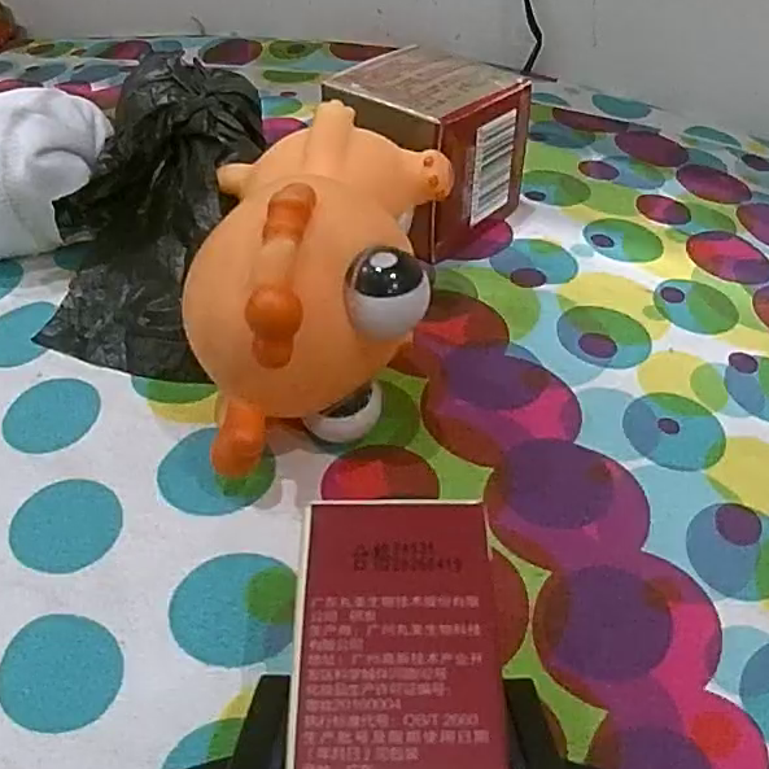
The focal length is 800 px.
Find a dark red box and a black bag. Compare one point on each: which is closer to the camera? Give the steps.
Dark red box: pixel (392, 697), depth: about 10.2 cm
Black bag: pixel (161, 202), depth: about 18.7 cm
Comparison: 10.2 < 18.7
Answer: dark red box
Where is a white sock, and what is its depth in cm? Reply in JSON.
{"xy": [17, 175], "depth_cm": 18.4}
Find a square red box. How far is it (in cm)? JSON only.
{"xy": [444, 136], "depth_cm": 18.2}
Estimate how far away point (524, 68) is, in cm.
30.6
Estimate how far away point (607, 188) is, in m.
0.244
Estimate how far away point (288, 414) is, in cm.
15.4
